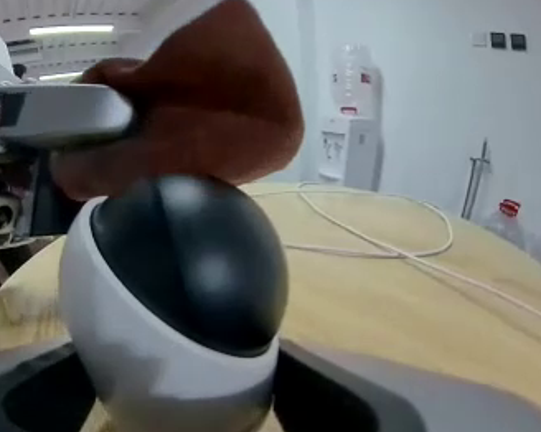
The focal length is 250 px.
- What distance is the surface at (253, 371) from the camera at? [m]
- 0.065 m
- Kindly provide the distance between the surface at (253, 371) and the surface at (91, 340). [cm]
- 4.8 cm
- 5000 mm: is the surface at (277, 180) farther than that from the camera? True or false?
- false
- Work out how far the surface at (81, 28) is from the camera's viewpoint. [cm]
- 229.2 cm
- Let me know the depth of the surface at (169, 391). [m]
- 0.055 m
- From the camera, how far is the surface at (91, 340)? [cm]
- 5.4 cm
